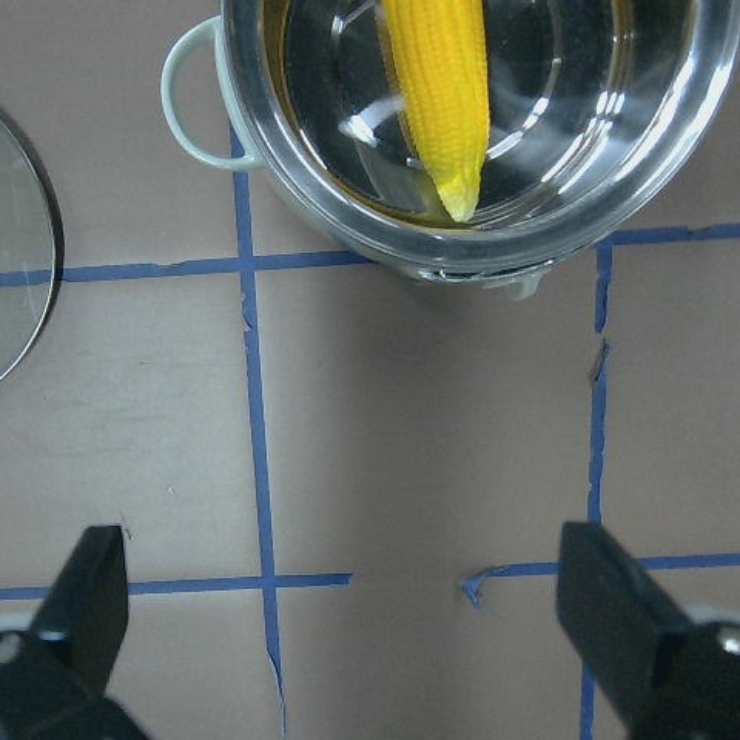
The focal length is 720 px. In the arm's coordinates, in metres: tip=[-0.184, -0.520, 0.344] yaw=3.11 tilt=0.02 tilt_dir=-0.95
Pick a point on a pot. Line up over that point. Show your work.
Pot: pixel (606, 88)
Spot straight below the gripper: (322, 326)
Gap right in the picture ≈ 0.158 m
Gap up in the picture ≈ 0.141 m
Picture right, in the arm's axes = (cos(yaw), sin(yaw)) = (cos(3.11), sin(3.11)) = (-1.000, 0.032)
Picture up, in the arm's axes = (-sin(yaw), cos(yaw)) = (-0.032, -1.000)
Move = gap right × picture right + gap up × picture up = 0.158 × (-1.000, 0.032) + 0.141 × (-0.032, -1.000) = (-0.163, -0.136) m
New position = tip + move = (-0.184, -0.520) + (-0.163, -0.136) = (-0.347, -0.656) m
Distance to move = √((-0.163)² + (-0.136)²) = 0.212 m
Lined up before the move (within 0.02 m)? 0.212 ≥ 0.02, so no
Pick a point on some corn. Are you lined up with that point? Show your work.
Corn: pixel (435, 37)
Spot straight below the gripper: (322, 326)
Gap right in the picture ≈ 0.059 m
Gap up in the picture ≈ 0.163 m
Picture right, in the arm's axes = (cos(yaw), sin(yaw)) = (cos(3.11), sin(3.11)) = (-1.000, 0.032)
Picture up, in the arm's axes = (-sin(yaw), cos(yaw)) = (-0.032, -1.000)
Move = gap right × picture right + gap up × picture up = 0.059 × (-1.000, 0.032) + 0.163 × (-0.032, -1.000) = (-0.064, -0.161) m
New position = tip + move = (-0.184, -0.520) + (-0.064, -0.161) = (-0.248, -0.681) m
Distance to move = √((-0.064)² + (-0.161)²) = 0.173 m
Lined up (within 0.02 m)? 0.173 ≥ 0.02, so no
